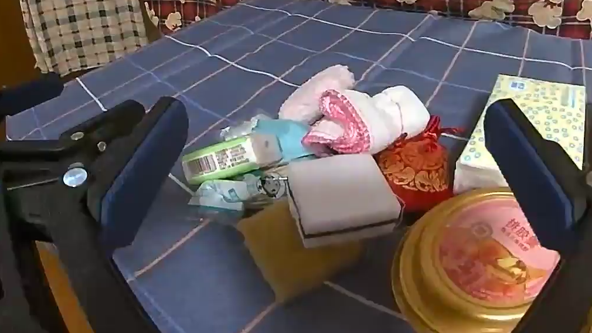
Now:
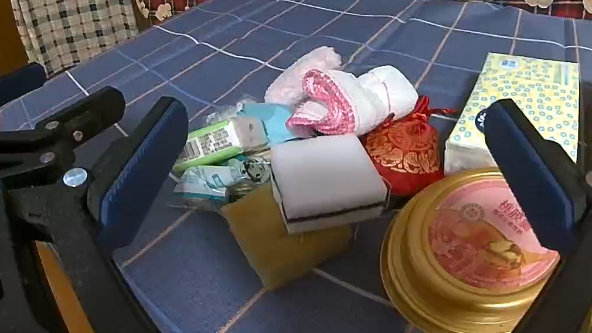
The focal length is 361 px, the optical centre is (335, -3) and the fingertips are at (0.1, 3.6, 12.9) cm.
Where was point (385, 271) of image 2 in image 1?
[397, 284]
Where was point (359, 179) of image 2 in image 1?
[373, 196]
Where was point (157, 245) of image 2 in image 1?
[171, 255]
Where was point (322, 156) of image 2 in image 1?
[337, 173]
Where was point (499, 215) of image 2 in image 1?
[506, 233]
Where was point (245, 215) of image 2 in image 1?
[261, 229]
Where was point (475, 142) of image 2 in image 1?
[484, 163]
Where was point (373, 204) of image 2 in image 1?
[386, 221]
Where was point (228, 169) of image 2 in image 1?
[245, 184]
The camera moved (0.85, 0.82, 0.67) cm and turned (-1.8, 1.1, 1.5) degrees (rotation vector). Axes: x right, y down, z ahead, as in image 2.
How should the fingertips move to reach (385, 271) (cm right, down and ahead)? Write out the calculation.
Same point in image 1: (397, 284)
Lens distortion: too large to triangulate
Estimated depth ≈ 14.6 cm
Right of the camera ≈ 2.6 cm
Down from the camera ≈ 14.3 cm
Offset = (right, down, depth) - fingertips = (2.6, 14.3, 14.6) - (0.1, 3.6, 12.9) = (2.5, 10.7, 1.7) cm
Would the fingertips close on that exact spot? no
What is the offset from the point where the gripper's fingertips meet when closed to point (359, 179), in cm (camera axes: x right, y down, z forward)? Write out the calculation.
Same point in image 1: (373, 196)
Lens distortion: too large to triangulate
Estimated depth ≈ 18.2 cm
Right of the camera ≈ 1.3 cm
Down from the camera ≈ 10.1 cm
Offset = (right, down, depth) - fingertips = (1.3, 10.1, 18.2) - (0.1, 3.6, 12.9) = (1.2, 6.5, 5.3) cm
Would the fingertips close on that exact spot? no
